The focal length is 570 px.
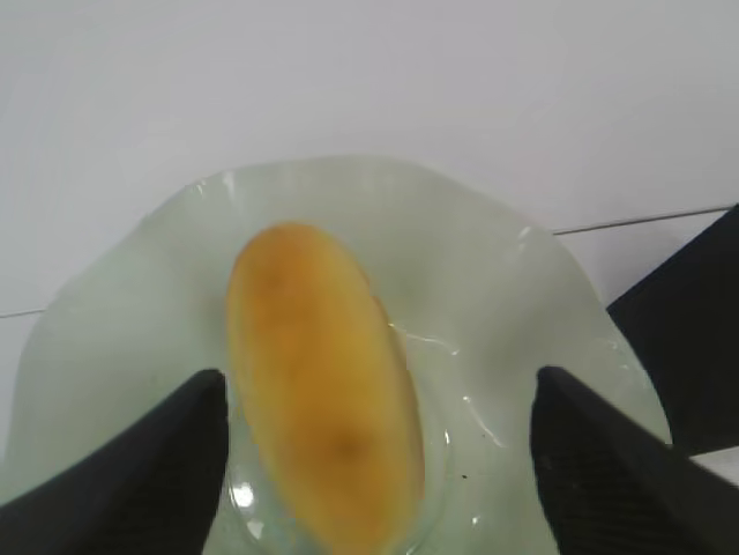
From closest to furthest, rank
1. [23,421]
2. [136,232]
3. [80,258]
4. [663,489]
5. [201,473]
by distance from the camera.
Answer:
[663,489] < [201,473] < [23,421] < [136,232] < [80,258]

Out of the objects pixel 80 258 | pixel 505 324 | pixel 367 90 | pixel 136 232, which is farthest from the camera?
pixel 367 90

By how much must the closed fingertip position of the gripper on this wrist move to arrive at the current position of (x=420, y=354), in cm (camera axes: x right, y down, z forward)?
(2.0, 1.0, 12.5)

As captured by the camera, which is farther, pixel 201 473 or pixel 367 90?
pixel 367 90

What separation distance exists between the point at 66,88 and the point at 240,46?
0.092 metres

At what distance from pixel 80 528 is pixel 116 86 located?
0.280 metres

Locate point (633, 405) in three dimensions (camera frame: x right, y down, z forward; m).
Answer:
(0.094, 0.052, 0.204)

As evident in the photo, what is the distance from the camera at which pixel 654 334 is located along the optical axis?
0.239 m

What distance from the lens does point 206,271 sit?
0.222 m

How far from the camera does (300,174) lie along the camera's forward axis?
226 millimetres

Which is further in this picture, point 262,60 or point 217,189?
point 262,60

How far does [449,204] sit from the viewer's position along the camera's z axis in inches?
9.13

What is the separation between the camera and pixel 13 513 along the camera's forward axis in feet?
0.227

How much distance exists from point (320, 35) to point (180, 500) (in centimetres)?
28.6

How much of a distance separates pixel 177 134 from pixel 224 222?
9.3 centimetres

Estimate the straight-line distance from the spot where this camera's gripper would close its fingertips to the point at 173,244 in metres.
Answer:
0.124

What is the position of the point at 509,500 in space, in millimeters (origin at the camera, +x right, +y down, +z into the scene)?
(53, 92, 218)

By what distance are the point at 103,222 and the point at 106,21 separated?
12.6 cm

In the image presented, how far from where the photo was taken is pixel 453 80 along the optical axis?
322 mm

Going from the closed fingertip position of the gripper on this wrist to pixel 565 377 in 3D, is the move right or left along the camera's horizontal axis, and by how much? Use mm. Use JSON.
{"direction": "right", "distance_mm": 36}

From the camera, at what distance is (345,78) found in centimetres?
31.5

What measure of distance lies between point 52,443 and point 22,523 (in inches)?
5.27

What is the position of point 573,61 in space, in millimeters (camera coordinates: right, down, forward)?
(119, -115, 336)

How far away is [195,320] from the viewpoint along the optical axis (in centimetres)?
22.4

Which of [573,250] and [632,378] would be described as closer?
[632,378]

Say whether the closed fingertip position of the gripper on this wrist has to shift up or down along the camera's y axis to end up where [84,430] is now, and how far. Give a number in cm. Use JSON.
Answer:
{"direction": "down", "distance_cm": 2.6}

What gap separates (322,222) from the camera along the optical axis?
0.233 metres
